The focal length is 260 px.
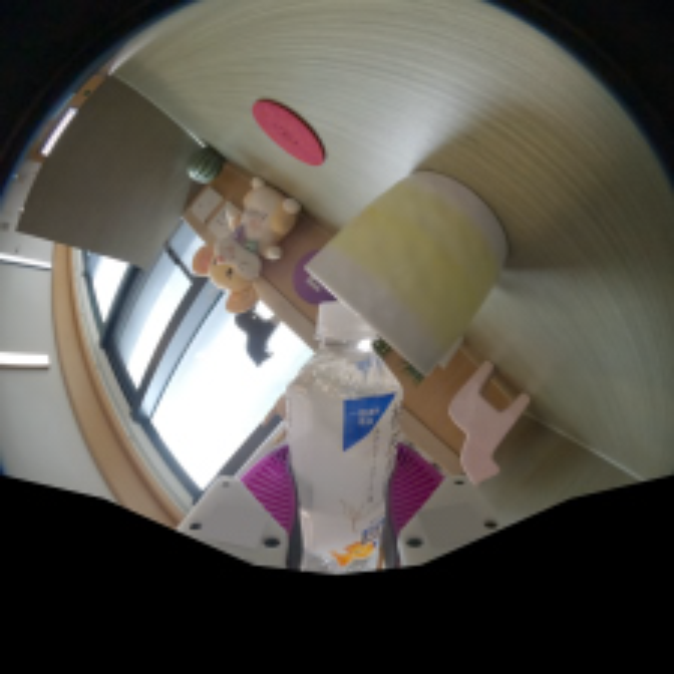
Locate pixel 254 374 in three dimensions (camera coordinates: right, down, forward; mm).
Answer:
(-400, 184, 1210)

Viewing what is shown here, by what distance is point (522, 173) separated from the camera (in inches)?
2.56

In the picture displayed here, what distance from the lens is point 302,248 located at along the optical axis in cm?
53.2

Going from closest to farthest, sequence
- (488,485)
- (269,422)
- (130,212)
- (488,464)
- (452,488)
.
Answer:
1. (452,488)
2. (488,464)
3. (488,485)
4. (130,212)
5. (269,422)

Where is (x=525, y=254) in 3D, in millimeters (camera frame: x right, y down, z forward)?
(99, -43, 108)

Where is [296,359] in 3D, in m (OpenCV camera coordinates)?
(-0.181, 0.102, 1.138)

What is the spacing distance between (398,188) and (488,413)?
13.71 inches

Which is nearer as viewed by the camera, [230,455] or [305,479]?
[305,479]

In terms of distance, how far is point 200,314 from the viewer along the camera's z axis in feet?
4.223

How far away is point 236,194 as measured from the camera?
57.5cm

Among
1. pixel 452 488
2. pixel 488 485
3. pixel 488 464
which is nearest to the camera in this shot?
pixel 452 488

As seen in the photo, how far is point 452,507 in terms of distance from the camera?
7.4 centimetres

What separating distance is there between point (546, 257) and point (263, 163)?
398 mm

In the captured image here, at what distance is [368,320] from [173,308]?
1.589 m

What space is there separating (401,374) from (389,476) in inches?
15.57

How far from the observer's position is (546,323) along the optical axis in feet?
0.457

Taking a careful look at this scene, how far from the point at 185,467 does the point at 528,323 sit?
184.0 cm

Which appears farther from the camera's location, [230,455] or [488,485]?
[230,455]

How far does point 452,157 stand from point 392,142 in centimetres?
3.9

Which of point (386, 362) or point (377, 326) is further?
point (386, 362)

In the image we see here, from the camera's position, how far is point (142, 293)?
1.444 m

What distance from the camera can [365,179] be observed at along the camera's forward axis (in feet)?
0.585

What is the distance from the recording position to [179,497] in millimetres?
1180
